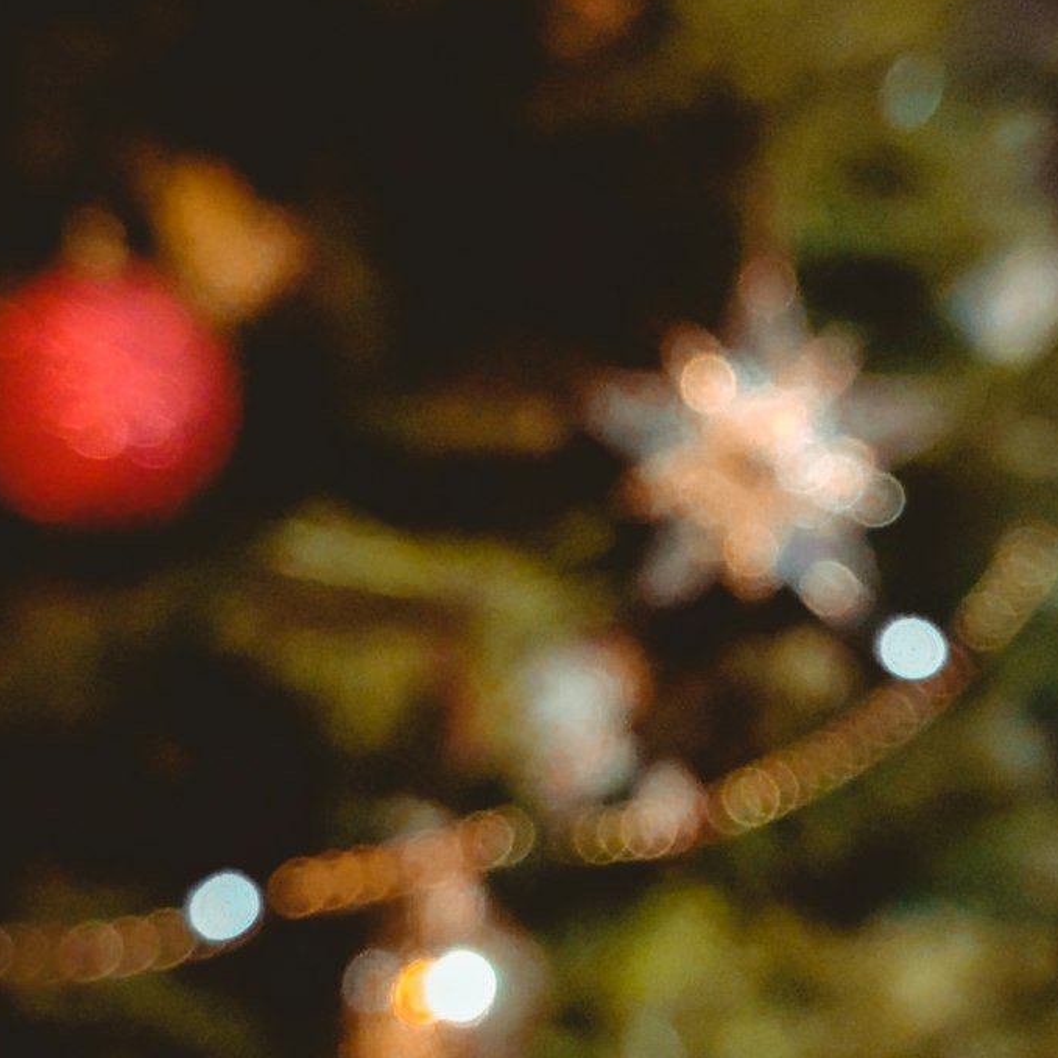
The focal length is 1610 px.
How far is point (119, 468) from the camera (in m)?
0.404
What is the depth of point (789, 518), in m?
0.487
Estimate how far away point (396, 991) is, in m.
0.439
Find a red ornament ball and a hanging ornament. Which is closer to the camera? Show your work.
Red ornament ball: pixel (95, 398), depth ≈ 39.6 cm
Hanging ornament: pixel (761, 455), depth ≈ 48.2 cm
Comparison: 39.6 < 48.2
Answer: red ornament ball
